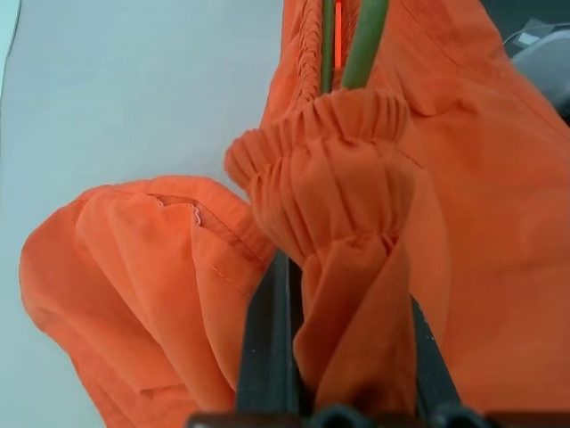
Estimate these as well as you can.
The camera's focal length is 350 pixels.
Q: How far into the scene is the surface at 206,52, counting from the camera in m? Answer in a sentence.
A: That's 0.311 m.
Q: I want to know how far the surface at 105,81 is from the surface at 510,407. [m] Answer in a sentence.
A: My estimate is 0.372 m.
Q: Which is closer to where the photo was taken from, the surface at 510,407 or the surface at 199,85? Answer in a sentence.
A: The surface at 510,407 is closest.
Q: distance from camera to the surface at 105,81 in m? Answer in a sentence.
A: It's about 0.318 m away.
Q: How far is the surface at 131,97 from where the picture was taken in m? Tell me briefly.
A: Roughly 0.306 m from the viewpoint.
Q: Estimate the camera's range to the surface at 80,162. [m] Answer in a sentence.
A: It's about 0.288 m away.
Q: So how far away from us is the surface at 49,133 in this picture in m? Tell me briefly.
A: Around 0.305 m.
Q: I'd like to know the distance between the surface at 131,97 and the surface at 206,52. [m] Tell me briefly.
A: Around 0.077 m.
